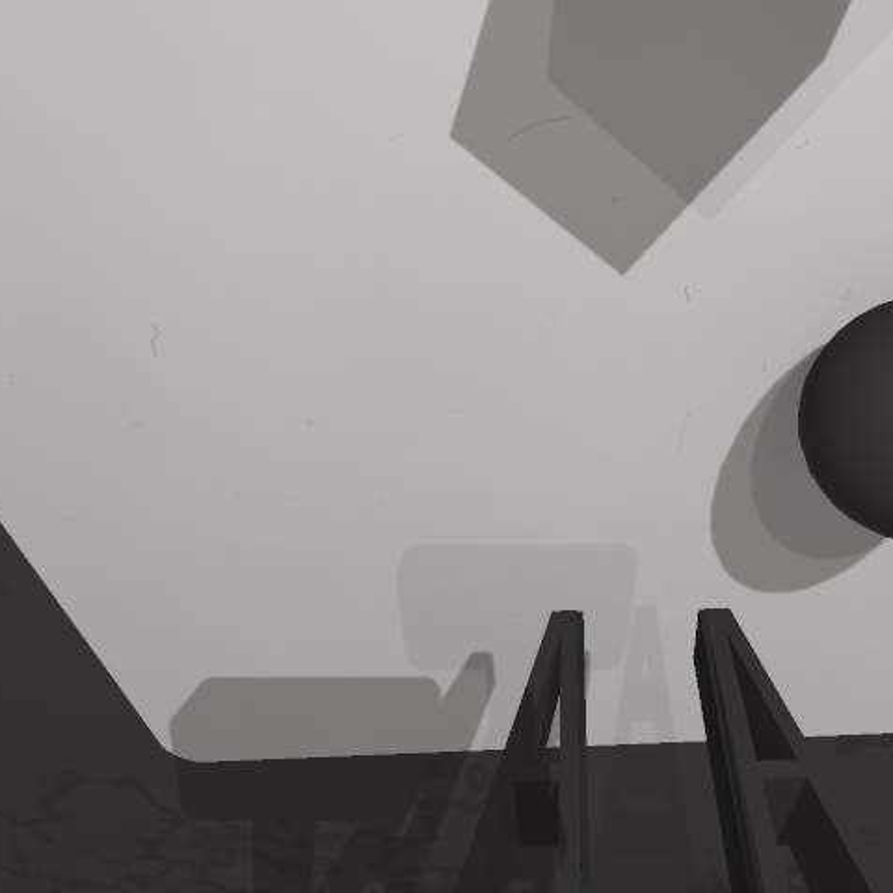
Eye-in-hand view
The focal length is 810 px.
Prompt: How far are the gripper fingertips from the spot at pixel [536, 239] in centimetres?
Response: 7.1

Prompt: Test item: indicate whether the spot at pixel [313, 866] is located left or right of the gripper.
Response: left

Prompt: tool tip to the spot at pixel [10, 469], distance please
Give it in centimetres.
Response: 15.0

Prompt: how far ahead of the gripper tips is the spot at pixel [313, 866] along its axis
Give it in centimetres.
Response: 6.1

